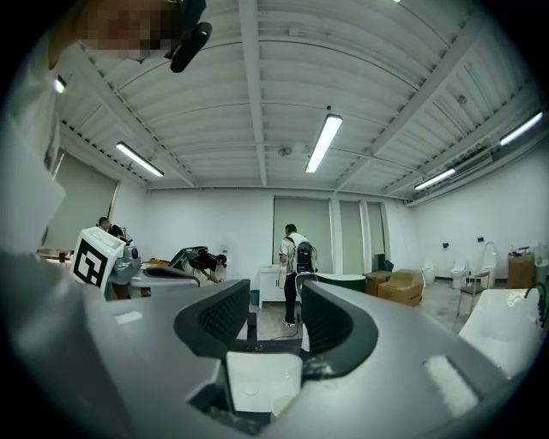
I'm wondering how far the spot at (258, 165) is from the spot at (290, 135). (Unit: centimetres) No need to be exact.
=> 101 centimetres.
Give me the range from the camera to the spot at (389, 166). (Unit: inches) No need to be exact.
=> 86 inches.
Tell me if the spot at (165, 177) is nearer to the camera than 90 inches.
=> No.
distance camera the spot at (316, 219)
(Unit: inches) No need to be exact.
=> 131 inches.
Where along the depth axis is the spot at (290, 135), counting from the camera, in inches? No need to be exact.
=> 71 inches.
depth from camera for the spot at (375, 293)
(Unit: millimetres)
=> 2097 millimetres.
